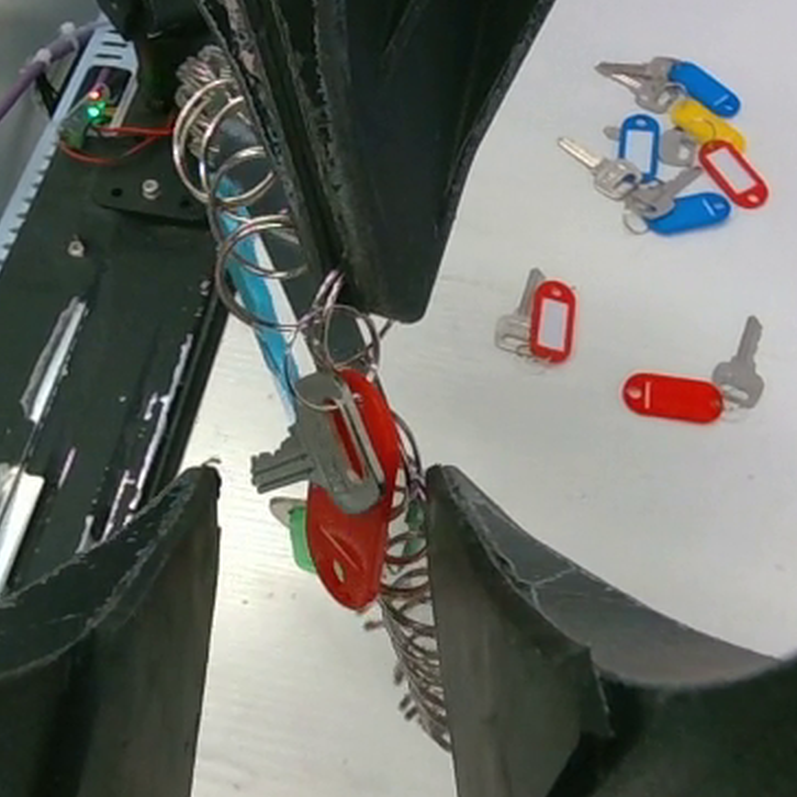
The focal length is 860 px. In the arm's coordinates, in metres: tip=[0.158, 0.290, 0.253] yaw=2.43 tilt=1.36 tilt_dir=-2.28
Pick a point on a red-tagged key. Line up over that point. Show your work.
Red-tagged key: pixel (345, 481)
Where the gripper would land: (322, 481)
Gap right in the image ≈ 0.004 m
Gap up in the image ≈ 0.000 m
Image right, in the arm's axes = (cos(yaw), sin(yaw)) = (cos(2.43), sin(2.43)) = (-0.757, 0.653)
Image up, in the arm's axes = (-sin(yaw), cos(yaw)) = (-0.653, -0.757)
Move = gap right × image right + gap up × image up = 0.004 × (-0.757, 0.653) + 0.000 × (-0.653, -0.757) = (-0.003, 0.003) m
Goal = tip + move = (0.158, 0.290) + (-0.003, 0.003) = (0.155, 0.293) m
Distance to move = √((-0.003)² + 0.003²) = 0.004 m
Lined up before the move (within 0.02 m)? 0.004 < 0.02, so yes
